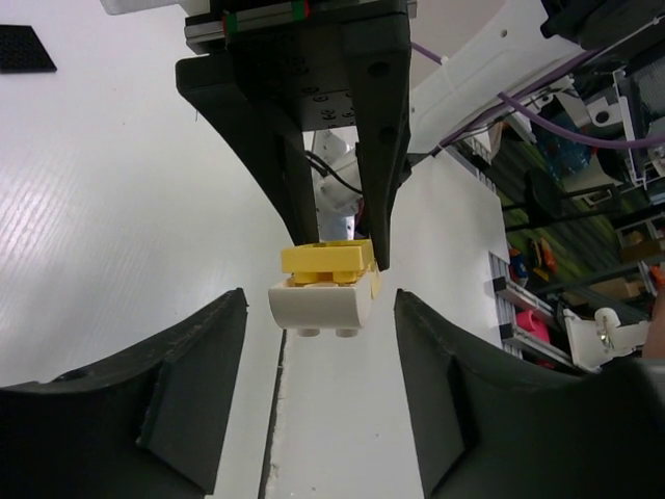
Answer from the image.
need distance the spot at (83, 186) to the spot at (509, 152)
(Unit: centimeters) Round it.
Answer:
357 centimeters
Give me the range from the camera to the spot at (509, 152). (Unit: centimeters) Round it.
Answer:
343 centimeters
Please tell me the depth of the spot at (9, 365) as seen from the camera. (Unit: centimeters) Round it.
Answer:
30 centimeters
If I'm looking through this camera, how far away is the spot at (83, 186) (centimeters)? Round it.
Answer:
38 centimeters
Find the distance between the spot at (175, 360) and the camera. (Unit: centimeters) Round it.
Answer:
8 centimeters
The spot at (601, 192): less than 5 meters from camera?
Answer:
Yep
